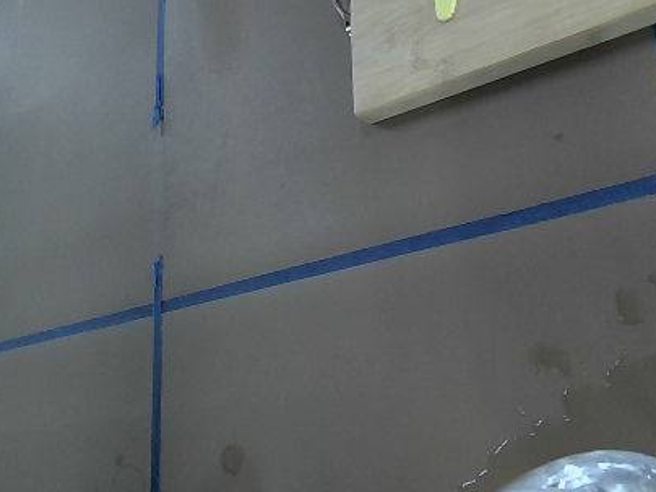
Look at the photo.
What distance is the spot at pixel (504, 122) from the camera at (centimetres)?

Approximately 43 centimetres.

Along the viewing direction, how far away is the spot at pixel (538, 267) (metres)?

Approximately 0.40 metres.

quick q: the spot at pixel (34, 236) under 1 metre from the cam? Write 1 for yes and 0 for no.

1

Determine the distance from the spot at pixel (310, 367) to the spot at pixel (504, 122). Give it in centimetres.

Approximately 20 centimetres.

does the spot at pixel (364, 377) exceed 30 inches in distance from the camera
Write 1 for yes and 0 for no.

0

